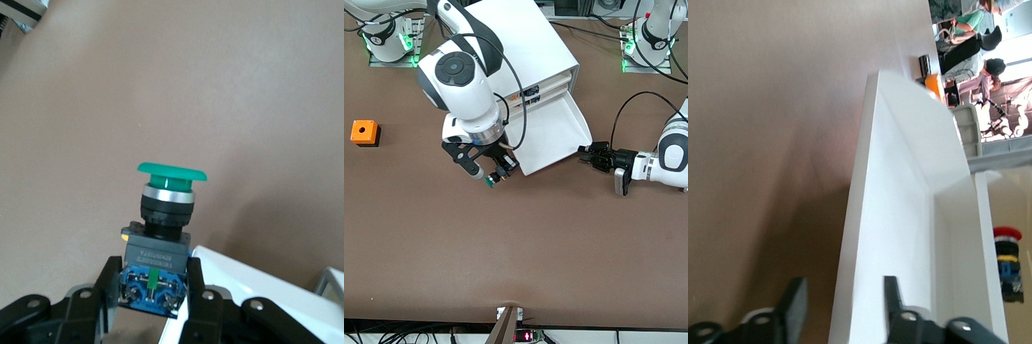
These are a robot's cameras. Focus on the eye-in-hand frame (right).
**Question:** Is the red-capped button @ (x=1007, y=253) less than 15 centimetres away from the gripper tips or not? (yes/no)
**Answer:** no

